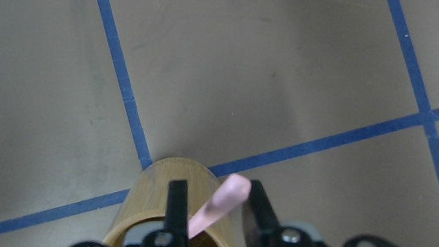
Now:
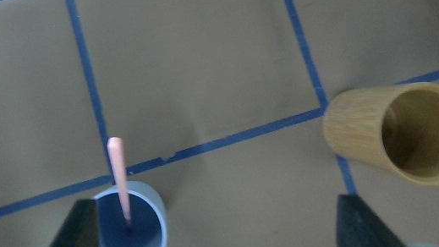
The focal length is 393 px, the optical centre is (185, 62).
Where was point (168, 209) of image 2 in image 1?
out of view
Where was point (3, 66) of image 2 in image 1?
out of view
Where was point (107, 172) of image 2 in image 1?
out of view
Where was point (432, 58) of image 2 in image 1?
[298, 124]
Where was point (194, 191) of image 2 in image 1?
out of view
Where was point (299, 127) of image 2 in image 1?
[117, 208]
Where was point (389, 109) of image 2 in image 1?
hidden
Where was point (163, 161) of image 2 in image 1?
out of view
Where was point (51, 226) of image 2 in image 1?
out of view
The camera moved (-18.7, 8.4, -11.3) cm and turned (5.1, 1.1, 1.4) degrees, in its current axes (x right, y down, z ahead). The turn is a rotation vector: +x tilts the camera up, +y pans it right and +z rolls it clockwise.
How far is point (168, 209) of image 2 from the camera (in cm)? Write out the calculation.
Same point in image 1: out of view, so can't triangulate
Estimated depth ≈ 43.0 cm
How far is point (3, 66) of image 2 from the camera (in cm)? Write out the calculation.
Same point in image 1: out of view, so can't triangulate
Estimated depth ≈ 45.2 cm
